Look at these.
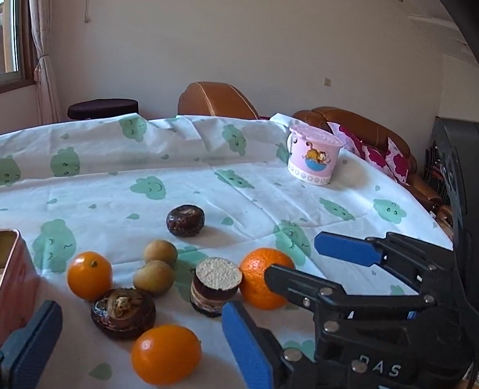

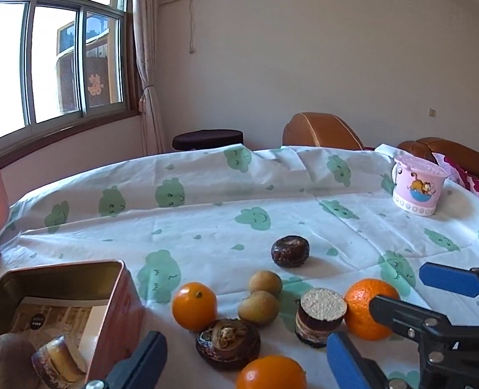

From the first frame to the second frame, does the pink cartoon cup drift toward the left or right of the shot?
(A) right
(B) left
(A)
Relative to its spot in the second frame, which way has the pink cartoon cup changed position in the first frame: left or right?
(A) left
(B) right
(A)
